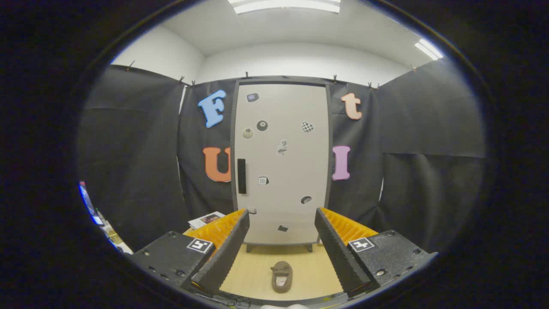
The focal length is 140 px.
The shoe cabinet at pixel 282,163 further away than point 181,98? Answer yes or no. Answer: No
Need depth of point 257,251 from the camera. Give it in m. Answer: 0.614
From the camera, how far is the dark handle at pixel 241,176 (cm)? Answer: 51.9
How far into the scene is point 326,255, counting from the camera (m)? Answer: 0.553
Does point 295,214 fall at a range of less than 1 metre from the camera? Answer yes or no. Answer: Yes
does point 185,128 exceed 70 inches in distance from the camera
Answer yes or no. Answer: No
